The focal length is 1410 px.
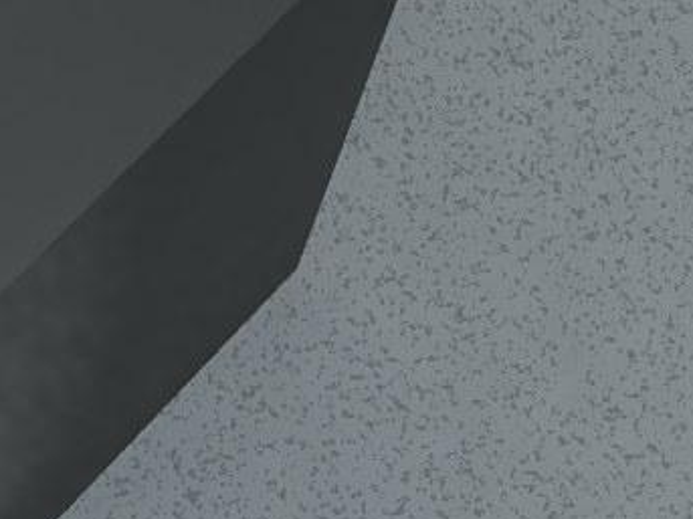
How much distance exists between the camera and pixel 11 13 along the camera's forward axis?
33.0 centimetres

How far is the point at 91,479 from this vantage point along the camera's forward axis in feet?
2.168

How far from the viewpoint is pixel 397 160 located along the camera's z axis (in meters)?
0.742

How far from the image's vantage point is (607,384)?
2.370 ft

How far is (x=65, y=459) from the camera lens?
0.554m
